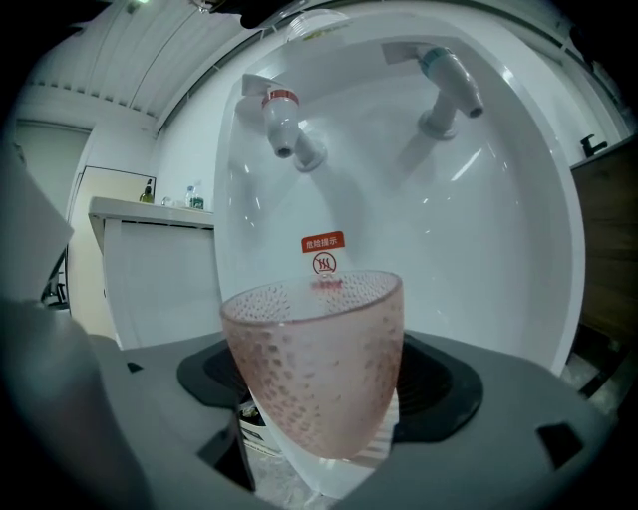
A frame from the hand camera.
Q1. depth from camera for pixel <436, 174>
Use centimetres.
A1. 8.2 centimetres

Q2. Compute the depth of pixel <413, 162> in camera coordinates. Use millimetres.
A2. 88 millimetres

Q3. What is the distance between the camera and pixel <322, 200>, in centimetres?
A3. 11.3 centimetres

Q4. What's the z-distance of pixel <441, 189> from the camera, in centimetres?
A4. 8.2 centimetres

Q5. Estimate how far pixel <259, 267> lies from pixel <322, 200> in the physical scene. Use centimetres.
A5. 8.0 centimetres

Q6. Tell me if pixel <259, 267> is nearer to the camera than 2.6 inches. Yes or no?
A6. no

